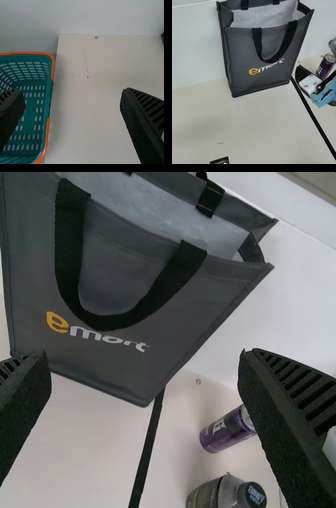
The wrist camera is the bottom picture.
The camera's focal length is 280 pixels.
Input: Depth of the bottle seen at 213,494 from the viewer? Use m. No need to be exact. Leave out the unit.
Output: 0.43
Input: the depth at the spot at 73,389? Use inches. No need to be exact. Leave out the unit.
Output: 21
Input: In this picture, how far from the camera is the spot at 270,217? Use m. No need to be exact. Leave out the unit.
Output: 0.36
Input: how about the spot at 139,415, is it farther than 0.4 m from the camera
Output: yes
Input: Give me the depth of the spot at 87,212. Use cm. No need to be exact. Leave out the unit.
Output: 23
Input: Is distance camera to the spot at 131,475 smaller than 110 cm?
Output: yes
